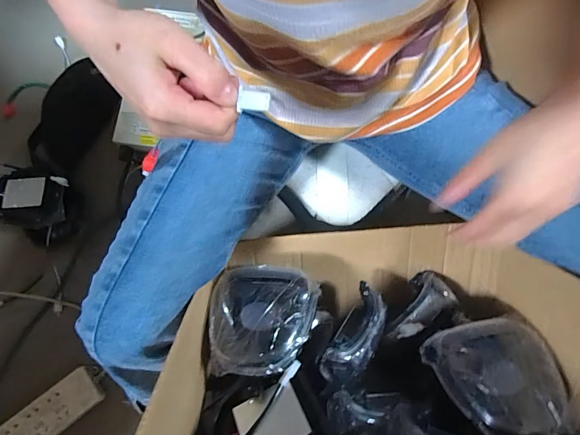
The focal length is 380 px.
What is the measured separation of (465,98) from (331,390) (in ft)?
1.18

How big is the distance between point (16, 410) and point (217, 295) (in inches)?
22.25

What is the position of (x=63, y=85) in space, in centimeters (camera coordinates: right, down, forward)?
(-46.9, -27.4, 78.4)

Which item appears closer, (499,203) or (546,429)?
(499,203)

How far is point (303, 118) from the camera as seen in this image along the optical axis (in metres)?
0.42

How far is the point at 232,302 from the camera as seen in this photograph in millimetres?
444

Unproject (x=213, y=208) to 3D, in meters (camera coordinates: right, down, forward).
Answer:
(-0.082, -0.010, 0.406)

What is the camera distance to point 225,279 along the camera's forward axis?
0.47 m

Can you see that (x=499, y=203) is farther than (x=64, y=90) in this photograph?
No

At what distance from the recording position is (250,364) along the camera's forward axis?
0.41 m

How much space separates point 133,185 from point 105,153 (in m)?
0.15

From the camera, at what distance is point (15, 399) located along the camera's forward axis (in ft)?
2.36

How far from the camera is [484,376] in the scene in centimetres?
40.5

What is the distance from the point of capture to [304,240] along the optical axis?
20.53 inches

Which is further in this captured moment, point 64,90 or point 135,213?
point 64,90

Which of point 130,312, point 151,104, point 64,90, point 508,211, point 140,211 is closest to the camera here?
point 151,104

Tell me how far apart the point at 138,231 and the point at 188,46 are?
218mm

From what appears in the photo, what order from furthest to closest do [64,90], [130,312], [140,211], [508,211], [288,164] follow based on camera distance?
1. [64,90]
2. [288,164]
3. [140,211]
4. [130,312]
5. [508,211]

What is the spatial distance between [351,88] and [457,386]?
1.096ft

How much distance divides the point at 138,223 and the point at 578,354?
0.47m

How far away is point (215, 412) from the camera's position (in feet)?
1.46

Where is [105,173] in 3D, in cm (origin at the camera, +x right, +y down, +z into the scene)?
(-40.5, -9.6, 83.3)

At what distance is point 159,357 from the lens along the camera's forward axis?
39.1 cm
